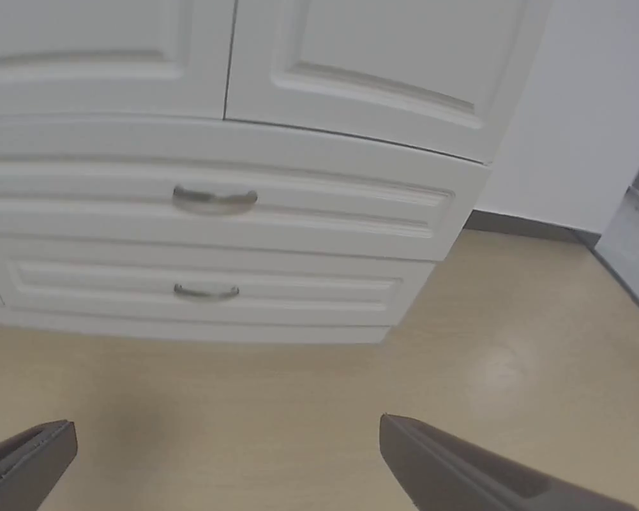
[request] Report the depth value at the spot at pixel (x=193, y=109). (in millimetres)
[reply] 339 mm from the camera.
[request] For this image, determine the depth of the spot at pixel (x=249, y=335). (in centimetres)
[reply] Roughly 64.2 cm.
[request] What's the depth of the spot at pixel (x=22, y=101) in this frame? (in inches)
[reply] 10.2 in.
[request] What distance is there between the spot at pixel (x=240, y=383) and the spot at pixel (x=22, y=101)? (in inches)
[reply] It comes to 22.6 in.
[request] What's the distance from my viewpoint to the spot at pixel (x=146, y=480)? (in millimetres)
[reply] 397 mm from the camera.
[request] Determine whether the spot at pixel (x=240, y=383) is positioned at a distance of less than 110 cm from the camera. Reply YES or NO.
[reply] YES.
